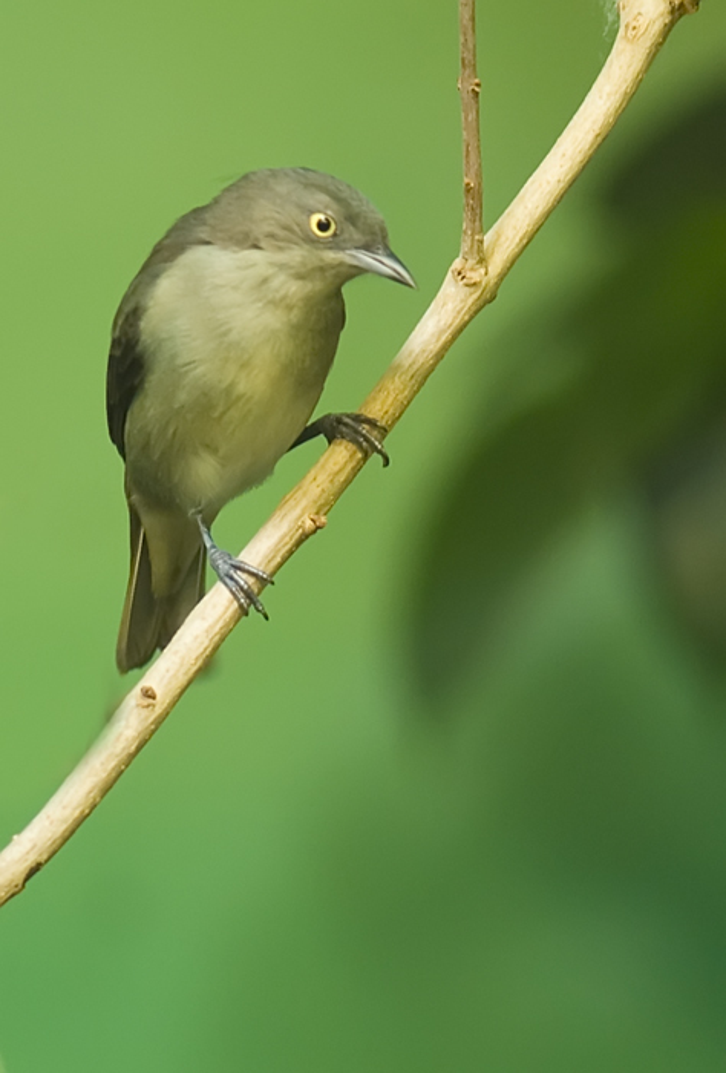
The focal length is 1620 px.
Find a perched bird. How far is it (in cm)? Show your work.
Position in the image: (230, 376)
Edges: (120, 666), (304, 169)
Size in pixels = sqrt((304 - 120)**2 + (666 - 169)**2) = 530 px
Real size ~ 8.5 cm
Distance from the camera = focal length * real size / size in pixels = 1620 * 8.5 / 530 = 26.0 cm
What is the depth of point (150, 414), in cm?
26.8
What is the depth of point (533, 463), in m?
0.323
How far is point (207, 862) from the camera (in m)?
0.312
